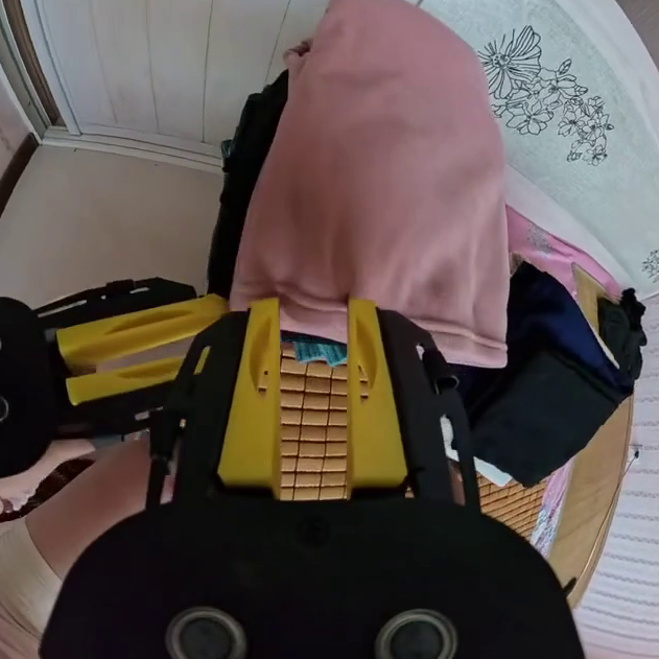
the spot at pixel (390, 552) z-depth - 4.4 cm.
camera depth of the spot at pixel (378, 452) - 6.7 cm.
camera-nearest of the spot at pixel (220, 414) and the spot at pixel (171, 153) - The spot at pixel (220, 414).
distance the spot at pixel (390, 552) to the spot at pixel (171, 153) - 113.6 cm.
the spot at pixel (220, 414) distance from the spot at pixel (404, 401) - 4.9 cm.
